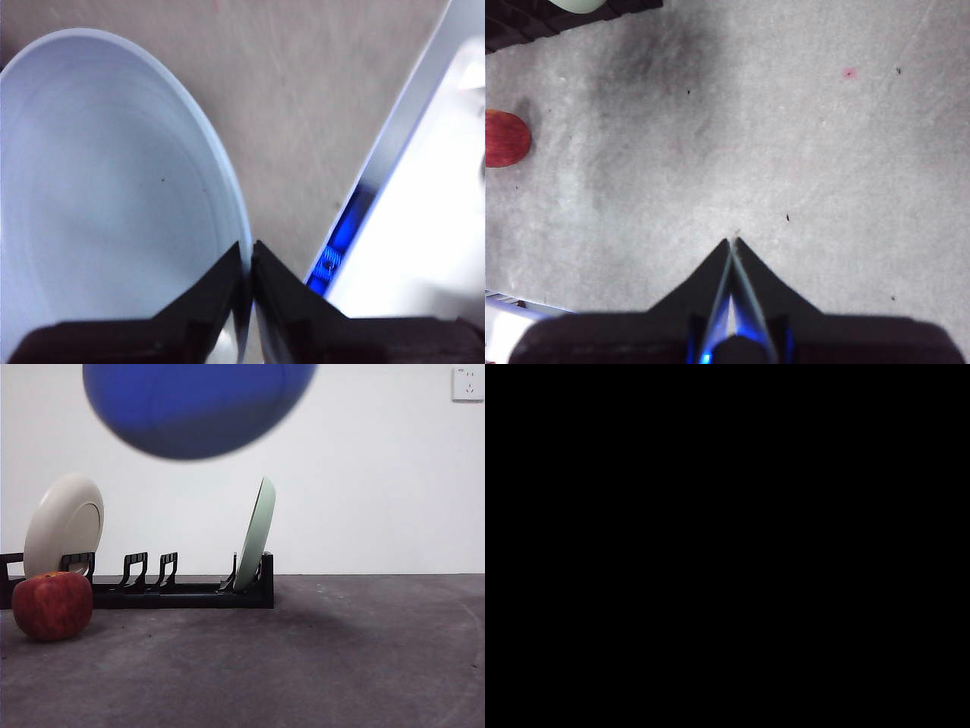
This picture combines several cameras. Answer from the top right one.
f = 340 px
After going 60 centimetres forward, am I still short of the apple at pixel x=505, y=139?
No.
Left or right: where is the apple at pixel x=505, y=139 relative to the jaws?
Looks like left.
